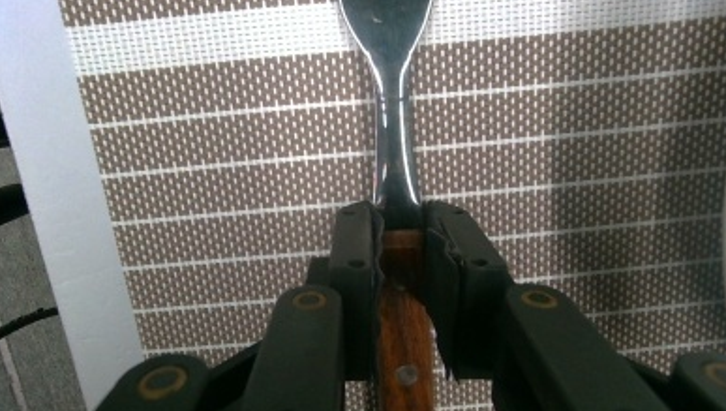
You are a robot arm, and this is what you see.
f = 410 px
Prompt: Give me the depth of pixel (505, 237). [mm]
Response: Depth: 110 mm.

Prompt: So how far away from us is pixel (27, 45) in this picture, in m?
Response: 0.097 m, roughly.

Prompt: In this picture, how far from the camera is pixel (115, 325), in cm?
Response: Its depth is about 11.5 cm.

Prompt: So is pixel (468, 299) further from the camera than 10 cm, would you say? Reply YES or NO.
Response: NO

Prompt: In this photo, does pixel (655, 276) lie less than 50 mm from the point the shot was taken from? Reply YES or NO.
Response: NO

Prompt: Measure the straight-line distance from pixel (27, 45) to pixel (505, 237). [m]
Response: It's about 0.128 m.

